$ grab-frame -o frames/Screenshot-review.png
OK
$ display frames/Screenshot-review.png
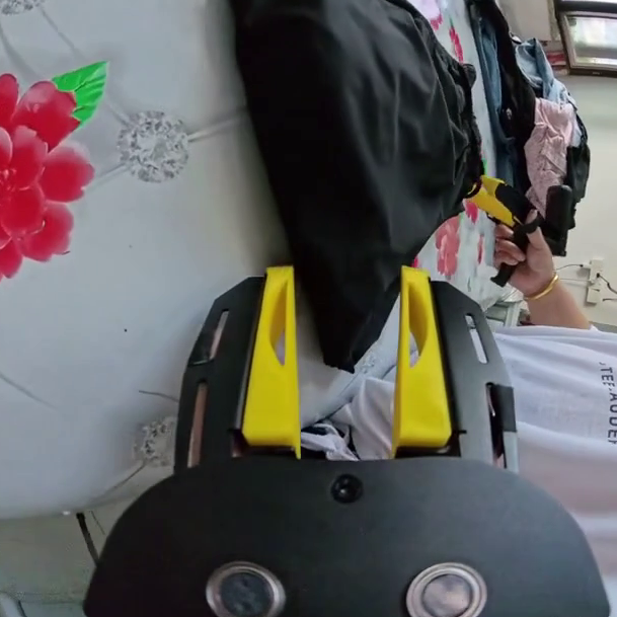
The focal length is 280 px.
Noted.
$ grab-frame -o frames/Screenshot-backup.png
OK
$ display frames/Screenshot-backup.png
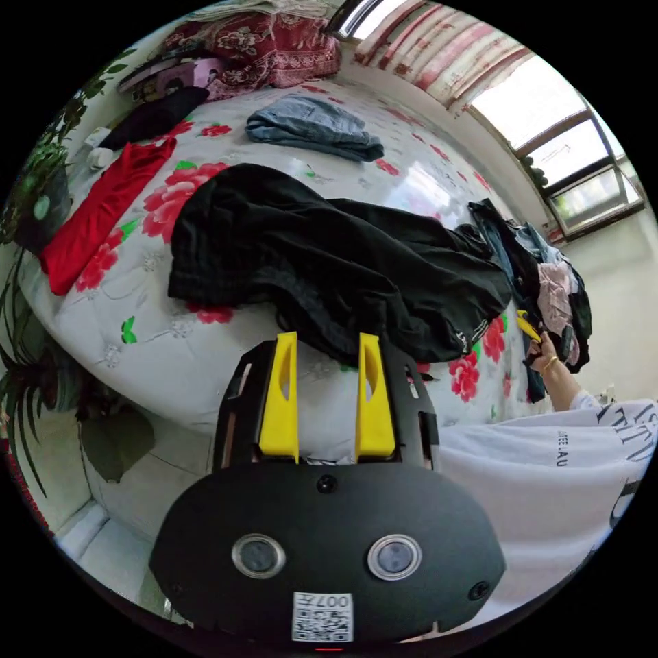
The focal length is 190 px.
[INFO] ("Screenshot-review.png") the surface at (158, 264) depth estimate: 4.4 inches.
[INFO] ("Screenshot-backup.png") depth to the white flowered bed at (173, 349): 6.7 inches.
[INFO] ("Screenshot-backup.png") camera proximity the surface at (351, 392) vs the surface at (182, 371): The surface at (182, 371).
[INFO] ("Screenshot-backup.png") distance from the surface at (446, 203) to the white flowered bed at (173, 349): 28.9 inches.
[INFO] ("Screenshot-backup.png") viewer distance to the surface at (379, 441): 2.5 inches.
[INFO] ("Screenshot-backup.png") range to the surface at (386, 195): 13.5 inches.
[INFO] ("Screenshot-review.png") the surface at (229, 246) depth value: 5.3 inches.
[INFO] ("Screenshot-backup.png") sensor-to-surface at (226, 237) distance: 7.7 inches.
